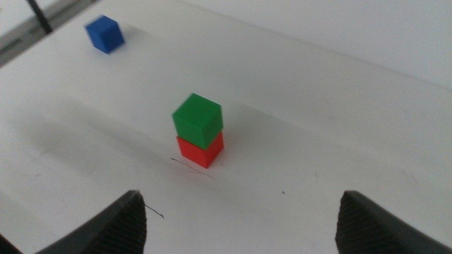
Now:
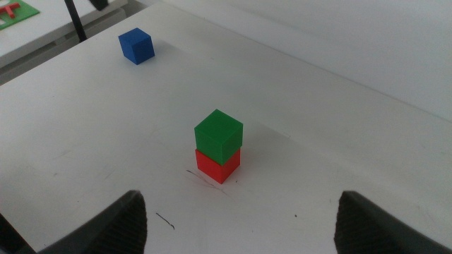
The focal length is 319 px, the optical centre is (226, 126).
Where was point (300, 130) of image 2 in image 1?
[281, 106]
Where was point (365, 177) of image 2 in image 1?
[348, 146]
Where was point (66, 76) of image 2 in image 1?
[35, 73]
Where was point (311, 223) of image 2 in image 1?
[299, 197]
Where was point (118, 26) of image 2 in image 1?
[83, 14]
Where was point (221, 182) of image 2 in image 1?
[206, 166]
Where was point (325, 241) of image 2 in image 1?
[314, 215]
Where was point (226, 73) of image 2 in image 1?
[201, 55]
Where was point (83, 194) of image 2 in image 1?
[66, 194]
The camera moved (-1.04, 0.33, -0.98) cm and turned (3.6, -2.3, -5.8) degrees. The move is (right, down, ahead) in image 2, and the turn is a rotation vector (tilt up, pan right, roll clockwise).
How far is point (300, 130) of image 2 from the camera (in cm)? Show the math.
Same point in image 1: (281, 106)
Lens distortion: small
Corrected for the turn = (281, 106) rotated by (-3.6, 2.3, 5.8) degrees = (295, 132)
Shift in x = 295 - 300 = -5 px, too small to triangulate
Depth ≈ 57.4 cm
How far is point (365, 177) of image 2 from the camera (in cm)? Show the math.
Same point in image 1: (348, 146)
Lens distortion: small
Corrected for the turn = (348, 146) rotated by (-3.6, 2.3, 5.8) degrees = (360, 180)
Shift in x = 360 - 365 = -5 px, too small to triangulate
Depth ≈ 51.6 cm
